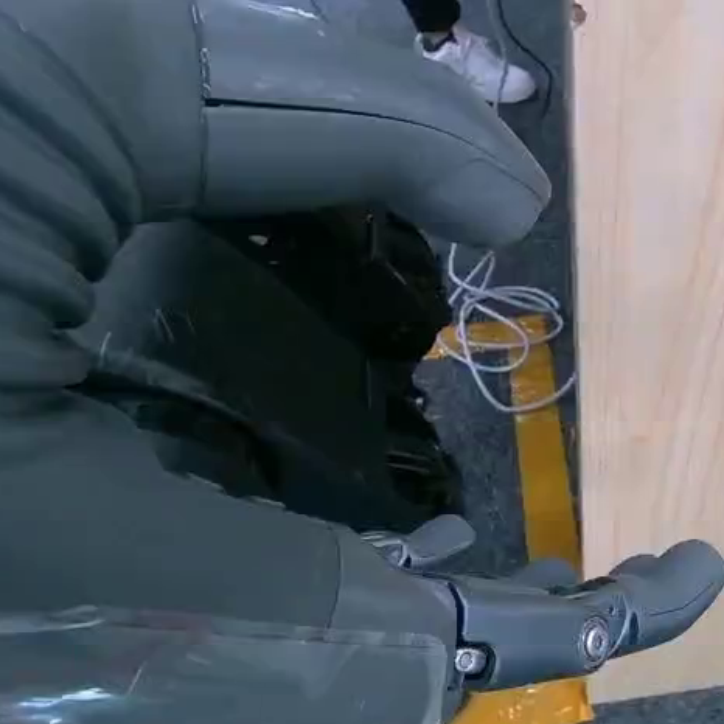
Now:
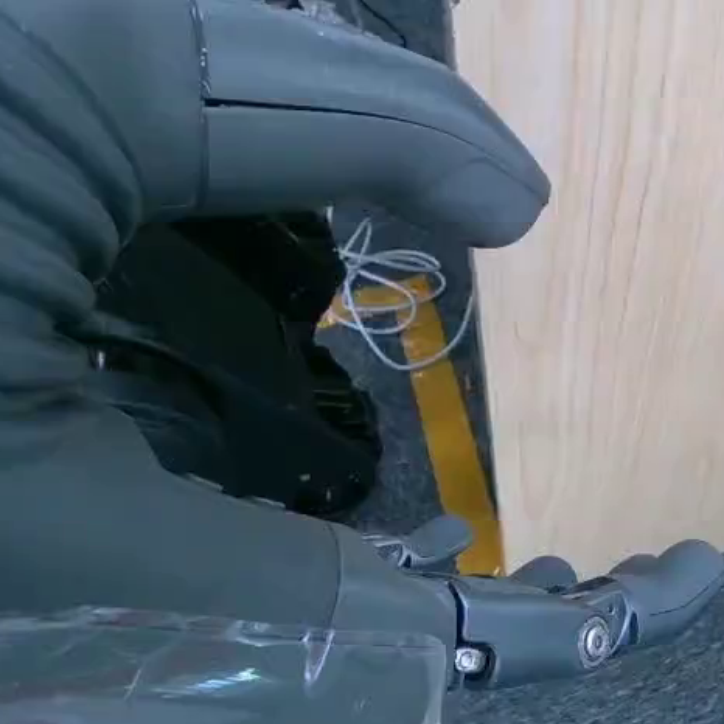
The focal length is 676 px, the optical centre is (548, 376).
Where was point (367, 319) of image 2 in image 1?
[477, 354]
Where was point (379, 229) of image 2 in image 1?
[502, 264]
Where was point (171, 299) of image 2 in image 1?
[241, 346]
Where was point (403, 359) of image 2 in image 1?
[509, 401]
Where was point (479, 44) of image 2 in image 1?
[606, 78]
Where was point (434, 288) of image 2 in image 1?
[550, 329]
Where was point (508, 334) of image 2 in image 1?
[610, 425]
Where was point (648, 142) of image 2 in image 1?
out of view
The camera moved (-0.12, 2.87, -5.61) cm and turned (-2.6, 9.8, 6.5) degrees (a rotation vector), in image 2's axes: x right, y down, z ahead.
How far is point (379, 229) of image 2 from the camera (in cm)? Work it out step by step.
Match in image 1: (502, 264)
Lens distortion: small
Corrected for the turn = (502, 264) rotated by (2.6, -9.8, -6.5) degrees = (368, 241)
Parallax in y = 241 - 229 = 12 px
Pixels from centre = 241 - 376 = -135 px
Depth = (focal length · move down - pixels from centre · move ahead) / parallax = (676 · 2.87 - (-135) · (-5.61)) / 12 = (1940.12 - 757.35) / 12 = 1182.77 / 12 = 98.6 cm
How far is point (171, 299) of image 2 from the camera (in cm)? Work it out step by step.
Match in image 1: (241, 346)
Lens distortion: small
Corrected for the turn = (241, 346) rotated by (2.6, -9.8, -6.5) degrees = (84, 356)
Parallax in x = 84 - 171 = -87 px
Pixels from centre = 84 - 548 = -464 px
Depth = (focal length · move right - pixels from centre · move ahead) / parallax = (676 · (-0.12) - (-464) · (-5.61)) / (-87) = (-81.12 - 2603.04) / (-87) = -2684.16 / (-87) = 30.9 cm
